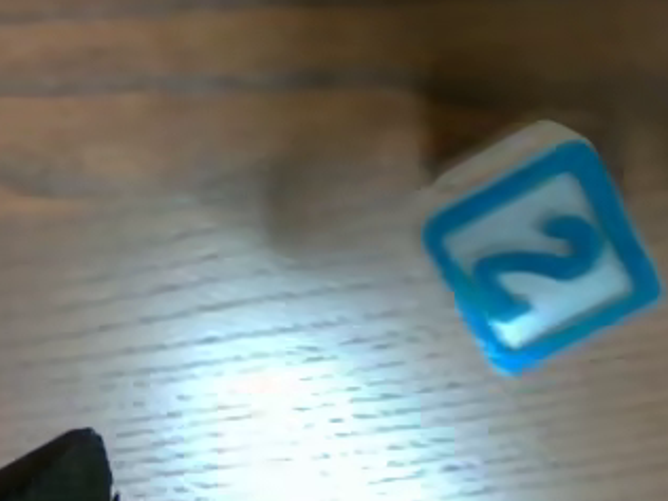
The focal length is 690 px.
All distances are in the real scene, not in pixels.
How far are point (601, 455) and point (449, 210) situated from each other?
0.076 metres

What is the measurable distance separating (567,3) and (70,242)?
10.9 centimetres

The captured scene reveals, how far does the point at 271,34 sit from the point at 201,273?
0.050m

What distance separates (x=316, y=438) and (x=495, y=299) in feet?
0.208

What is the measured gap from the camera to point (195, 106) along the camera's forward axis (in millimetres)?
136

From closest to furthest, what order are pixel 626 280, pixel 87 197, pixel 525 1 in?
pixel 626 280 → pixel 525 1 → pixel 87 197

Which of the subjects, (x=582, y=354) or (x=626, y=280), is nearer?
(x=626, y=280)

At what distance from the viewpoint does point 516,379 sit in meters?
0.141

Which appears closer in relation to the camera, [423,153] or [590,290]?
[590,290]

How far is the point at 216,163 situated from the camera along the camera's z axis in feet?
0.454

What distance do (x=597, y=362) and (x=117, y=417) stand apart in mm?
103

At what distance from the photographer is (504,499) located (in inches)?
5.85

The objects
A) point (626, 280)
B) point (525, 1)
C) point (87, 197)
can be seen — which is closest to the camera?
point (626, 280)

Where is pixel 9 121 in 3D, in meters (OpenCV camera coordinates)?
(-0.063, -0.026, 0.142)

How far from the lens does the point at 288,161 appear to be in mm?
136

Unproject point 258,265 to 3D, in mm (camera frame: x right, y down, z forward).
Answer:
(-15, 3, 143)

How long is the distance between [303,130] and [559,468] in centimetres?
9.0

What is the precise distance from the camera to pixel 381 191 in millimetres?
135

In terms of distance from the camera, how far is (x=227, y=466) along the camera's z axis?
155 mm

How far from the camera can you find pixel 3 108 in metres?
0.142

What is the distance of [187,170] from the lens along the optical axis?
14.0 centimetres

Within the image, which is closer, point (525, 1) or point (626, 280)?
point (626, 280)

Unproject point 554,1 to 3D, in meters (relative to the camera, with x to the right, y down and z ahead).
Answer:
(0.041, -0.046, 0.122)
